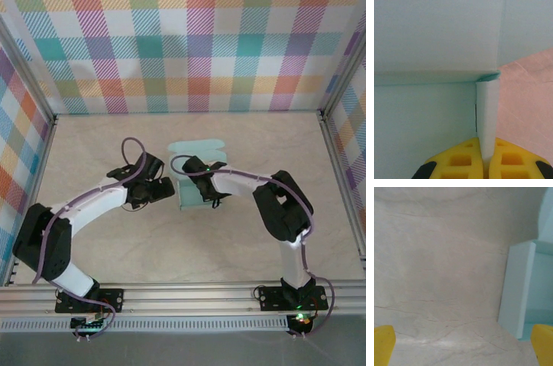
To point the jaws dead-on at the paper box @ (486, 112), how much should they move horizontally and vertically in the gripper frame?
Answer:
Right: 0.000 meters, up: 0.033 meters
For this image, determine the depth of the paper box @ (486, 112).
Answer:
0.068 meters
